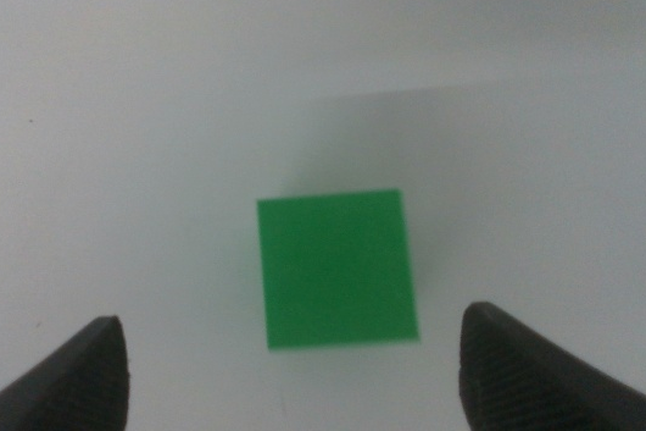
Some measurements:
Question: Forward gap along the tool axis between gripper tips and the green cube?
Answer: 6.3 centimeters

Question: How far do I shift left or right to line up with the green cube?
Answer: right: 1.4 centimeters

